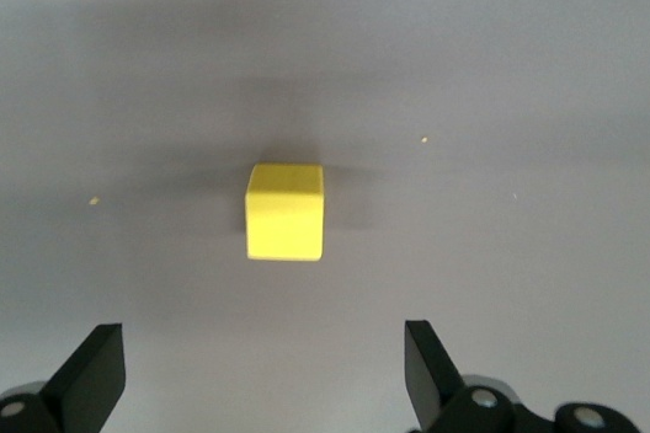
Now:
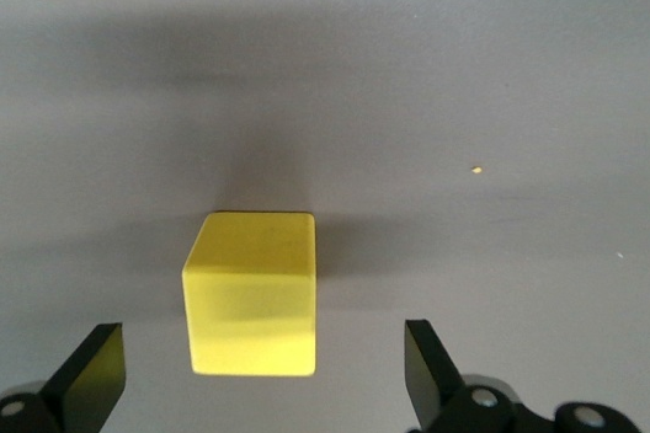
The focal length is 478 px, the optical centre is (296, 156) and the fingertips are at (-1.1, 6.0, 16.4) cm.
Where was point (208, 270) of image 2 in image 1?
[261, 192]
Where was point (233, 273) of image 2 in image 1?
[275, 195]
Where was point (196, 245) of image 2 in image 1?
[251, 180]
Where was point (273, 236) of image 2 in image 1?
[298, 176]
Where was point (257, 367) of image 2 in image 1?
[287, 252]
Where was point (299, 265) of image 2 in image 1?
[314, 190]
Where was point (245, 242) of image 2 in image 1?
[281, 179]
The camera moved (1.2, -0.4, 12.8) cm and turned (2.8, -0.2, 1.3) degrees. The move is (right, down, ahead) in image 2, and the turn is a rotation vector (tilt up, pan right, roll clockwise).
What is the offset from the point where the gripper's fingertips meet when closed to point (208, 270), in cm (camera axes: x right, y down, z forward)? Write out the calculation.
Match in image 1: (261, 192)
Lens distortion: small
Corrected for the turn = (261, 192) rotated by (-2.8, 0.2, -1.3) degrees = (264, 216)
Shift in x = 264 - 208 = 56 px
Pixels from centre = 264 - 296 = -32 px
Depth = (focal length * move right - pixels from centre * move ahead) / shift = (478 * 1.2 - (-32) * 12.8) / 56 = (573.6 - (-409.6)) / 56 = 983.2 / 56 = 17.6 cm
Right of the camera = (x - centre x) * depth / focal length = (208 - 296) * 17.6 / 478 = -3.2 cm
Down from the camera = (y - centre y) * depth / focal length = (270 - 156) * 17.6 / 478 = 4.2 cm
Offset = (right, down, depth) - fingertips = (-3.2, 4.2, 17.6) - (-1.1, 6.0, 16.4) = (-2.1, -1.8, 1.2) cm
Between the fingers? maybe
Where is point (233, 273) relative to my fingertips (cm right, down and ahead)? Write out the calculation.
Match in image 1: (275, 195)
Lens distortion: small
Corrected for the turn = (275, 195) rotated by (-2.8, 0.2, -1.3) degrees = (278, 219)
Shift in y = 219 - 273 = -54 px
Pixels from centre = 219 - 156 = 63 px
Depth = (focal length * move down - pixels from centre * move ahead) / shift = (478 * (-0.4) - 63 * 12.8) / (-54) = (-191.2 - 806.4) / (-54) = -997.6 / (-54) = 18.5 cm
Right of the camera = (x - centre x) * depth / focal length = (233 - 296) * 18.5 / 478 = -2.4 cm
Down from the camera = (y - centre y) * depth / focal length = (273 - 156) * 18.5 / 478 = 4.5 cm
Offset = (right, down, depth) - fingertips = (-2.4, 4.5, 18.5) - (-1.1, 6.0, 16.4) = (-1.3, -1.5, 2.1) cm
Between the fingers? no
